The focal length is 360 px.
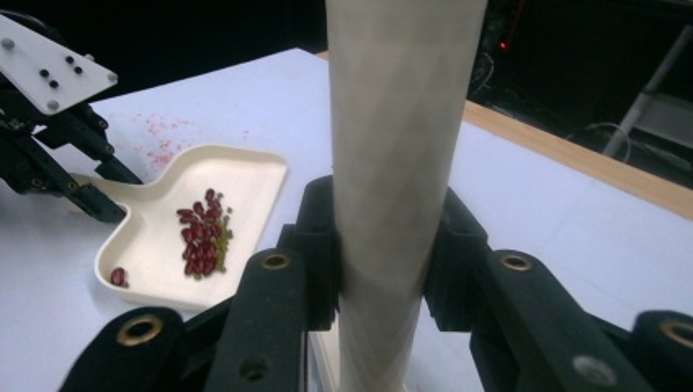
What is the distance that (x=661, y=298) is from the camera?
0.268 m

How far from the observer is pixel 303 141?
1.356ft

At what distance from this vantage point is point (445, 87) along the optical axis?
0.058 meters

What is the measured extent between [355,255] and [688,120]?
1.735 metres

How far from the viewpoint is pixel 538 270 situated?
6.8 cm

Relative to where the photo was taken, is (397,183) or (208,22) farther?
(208,22)

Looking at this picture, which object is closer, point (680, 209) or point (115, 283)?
point (115, 283)

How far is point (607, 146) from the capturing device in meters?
1.445

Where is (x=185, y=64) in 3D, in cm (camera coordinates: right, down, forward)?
(-49.5, -40.5, 109.1)

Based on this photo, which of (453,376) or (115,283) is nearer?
(453,376)

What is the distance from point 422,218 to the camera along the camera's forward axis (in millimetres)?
72

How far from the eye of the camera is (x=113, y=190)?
31.0 cm

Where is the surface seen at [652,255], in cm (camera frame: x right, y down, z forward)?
(26.2, 5.1, 30.0)

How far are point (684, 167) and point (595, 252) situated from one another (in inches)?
69.52

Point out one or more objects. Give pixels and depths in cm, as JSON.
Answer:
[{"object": "dustpan", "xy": [154, 237], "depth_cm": 29.7}]

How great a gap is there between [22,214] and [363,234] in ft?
1.202

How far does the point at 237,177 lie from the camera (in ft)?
1.180

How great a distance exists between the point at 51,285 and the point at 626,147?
1730 millimetres
